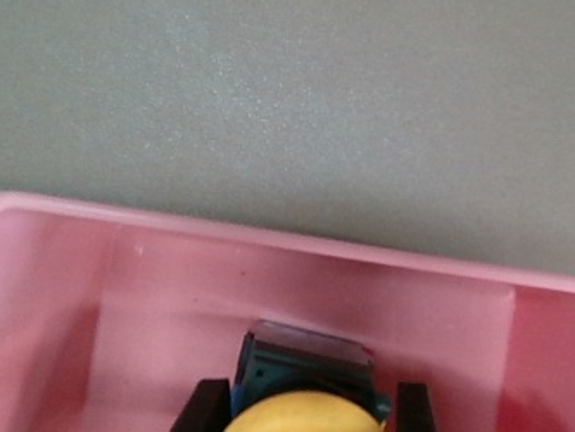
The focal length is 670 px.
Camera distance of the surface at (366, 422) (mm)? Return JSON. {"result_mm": 133}
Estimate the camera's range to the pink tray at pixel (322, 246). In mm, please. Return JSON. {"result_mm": 144}
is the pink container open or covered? open
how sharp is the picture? it's a bit soft and grainy, with fine details looking blurry.
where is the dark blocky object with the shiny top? in the pink tray
